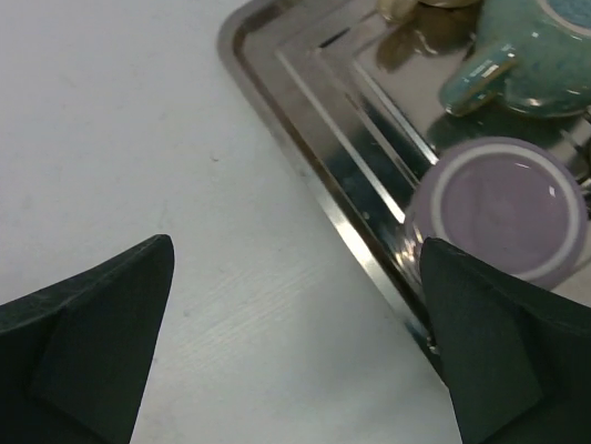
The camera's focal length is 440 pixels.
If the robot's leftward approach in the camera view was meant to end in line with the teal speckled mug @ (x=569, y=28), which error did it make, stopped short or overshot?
overshot

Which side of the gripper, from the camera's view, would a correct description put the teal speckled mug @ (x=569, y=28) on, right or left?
right

